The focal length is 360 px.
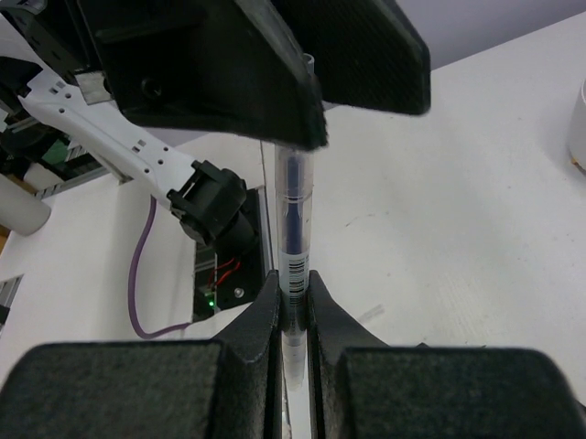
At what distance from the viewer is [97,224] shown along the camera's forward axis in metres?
0.695

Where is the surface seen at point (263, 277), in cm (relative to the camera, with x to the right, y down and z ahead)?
(-5.0, 7.1, 49.0)

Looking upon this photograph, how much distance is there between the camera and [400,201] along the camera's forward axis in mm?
494

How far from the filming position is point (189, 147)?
72.8cm

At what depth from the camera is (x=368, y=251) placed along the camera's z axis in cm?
46.9

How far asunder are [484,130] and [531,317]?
27.8 cm

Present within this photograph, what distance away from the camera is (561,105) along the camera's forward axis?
0.491 metres

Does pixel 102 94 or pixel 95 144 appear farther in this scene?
pixel 95 144

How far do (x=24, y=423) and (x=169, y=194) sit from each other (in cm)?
40.7

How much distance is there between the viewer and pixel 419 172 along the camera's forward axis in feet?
1.674

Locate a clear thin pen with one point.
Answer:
(294, 210)

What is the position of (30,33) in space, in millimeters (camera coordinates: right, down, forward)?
(-154, -110, 204)

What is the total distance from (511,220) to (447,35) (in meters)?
0.383

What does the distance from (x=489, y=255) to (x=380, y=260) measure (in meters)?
0.125

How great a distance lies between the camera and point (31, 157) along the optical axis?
1628mm

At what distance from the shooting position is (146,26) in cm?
9.3

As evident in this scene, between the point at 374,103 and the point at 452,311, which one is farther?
the point at 452,311

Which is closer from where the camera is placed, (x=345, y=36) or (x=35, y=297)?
(x=345, y=36)
